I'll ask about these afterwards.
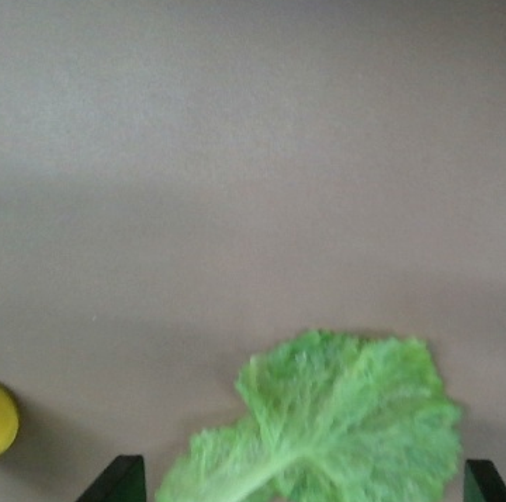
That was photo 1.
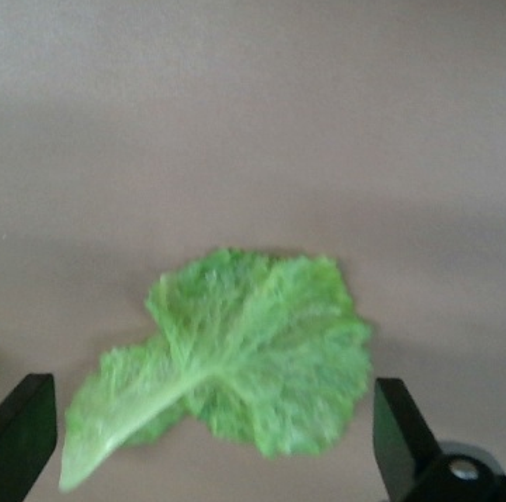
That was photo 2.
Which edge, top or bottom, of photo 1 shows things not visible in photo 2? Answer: Top
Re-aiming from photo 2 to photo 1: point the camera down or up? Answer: Up
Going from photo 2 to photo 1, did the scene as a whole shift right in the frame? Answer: Yes
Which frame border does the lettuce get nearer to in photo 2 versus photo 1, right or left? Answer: Left
